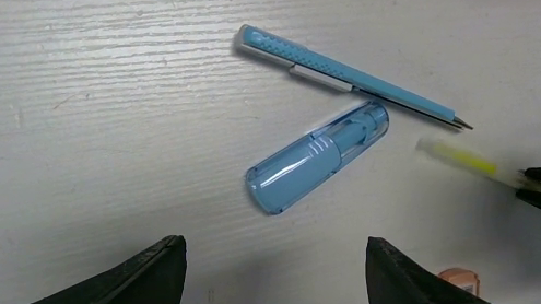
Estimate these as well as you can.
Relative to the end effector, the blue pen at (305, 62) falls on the right.
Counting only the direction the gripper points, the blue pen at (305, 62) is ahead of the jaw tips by 10.2 cm.
